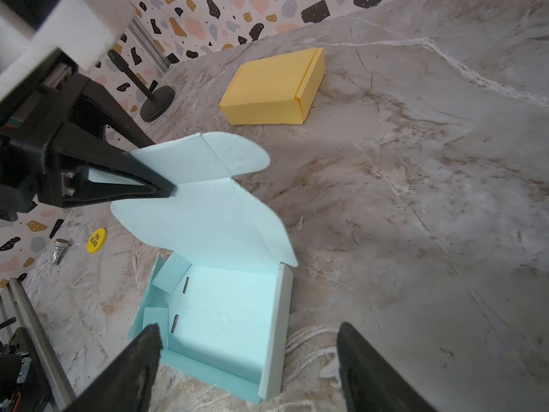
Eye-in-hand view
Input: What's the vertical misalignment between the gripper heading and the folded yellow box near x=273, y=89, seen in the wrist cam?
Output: 7.3 centimetres up
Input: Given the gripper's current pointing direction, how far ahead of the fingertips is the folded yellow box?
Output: 32.4 centimetres
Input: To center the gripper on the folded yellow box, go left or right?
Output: Right
